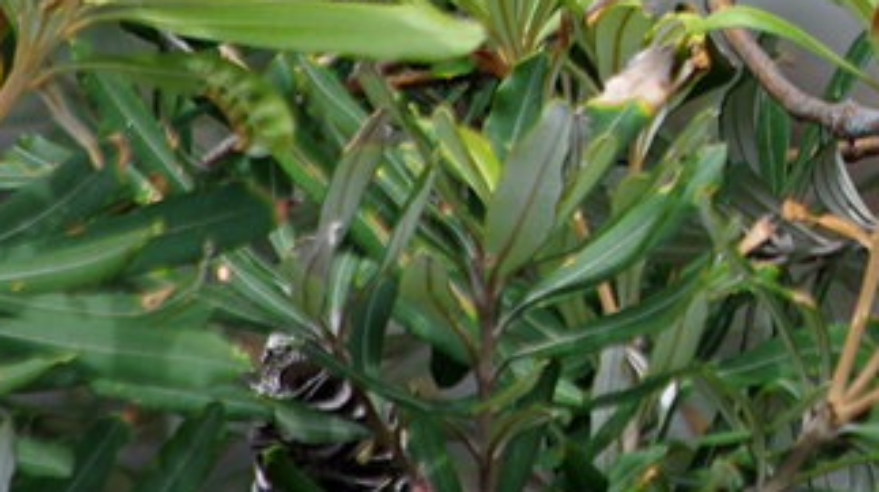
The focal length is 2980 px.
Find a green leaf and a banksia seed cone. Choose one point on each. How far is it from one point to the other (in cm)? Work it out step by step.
Green leaf: at (303, 20), depth ≈ 88.0 cm
Banksia seed cone: at (322, 468), depth ≈ 101.4 cm
Difference across the image ≈ 15.8 cm
Depth difference = 101.4 - 88.0 = 13.4 cm
Straight-line distance = sqrt(difference across the image^2 + depth difference^2) = sqrt(15.8^2 + 13.4^2) = 20.7 cm
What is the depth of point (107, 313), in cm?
90.0
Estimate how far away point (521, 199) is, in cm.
93.1
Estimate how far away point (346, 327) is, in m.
0.976
